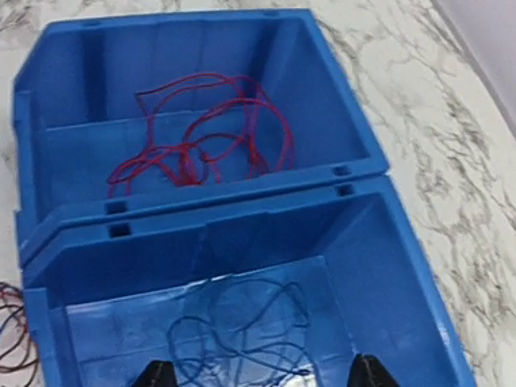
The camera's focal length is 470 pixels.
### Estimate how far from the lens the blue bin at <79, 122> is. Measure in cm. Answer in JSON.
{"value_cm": 37.7}

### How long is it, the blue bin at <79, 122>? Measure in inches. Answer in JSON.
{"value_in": 9.3}

